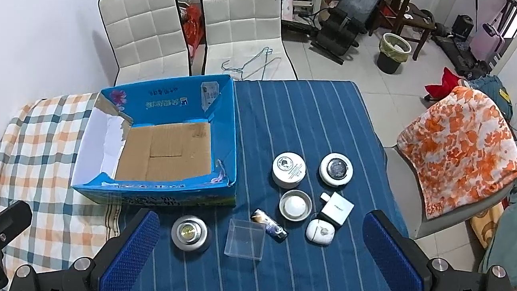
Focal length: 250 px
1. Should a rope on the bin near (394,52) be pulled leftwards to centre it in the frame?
yes
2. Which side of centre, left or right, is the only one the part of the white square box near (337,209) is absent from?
left
